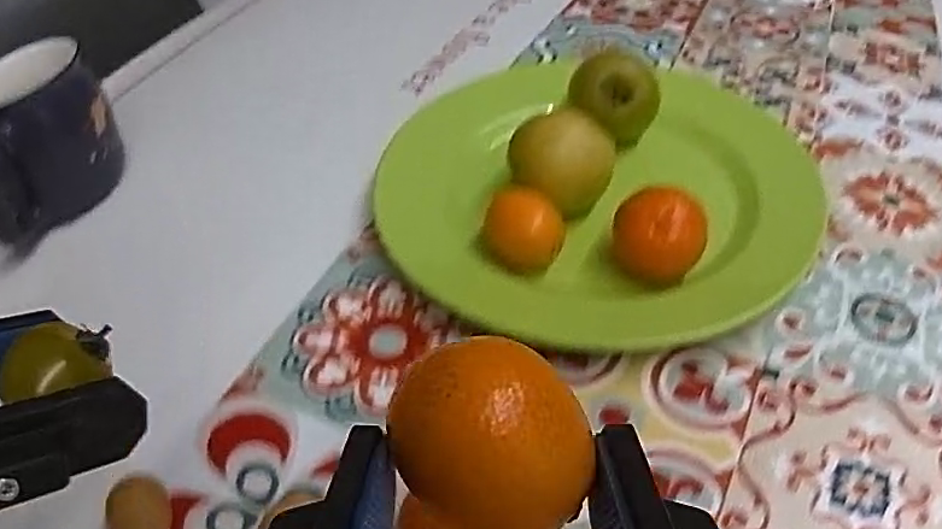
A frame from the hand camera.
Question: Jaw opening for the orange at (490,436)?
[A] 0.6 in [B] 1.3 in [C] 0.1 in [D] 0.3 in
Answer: [B] 1.3 in

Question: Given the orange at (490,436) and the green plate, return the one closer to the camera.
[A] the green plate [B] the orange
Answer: [B] the orange

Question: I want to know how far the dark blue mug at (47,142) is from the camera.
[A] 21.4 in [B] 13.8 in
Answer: [B] 13.8 in

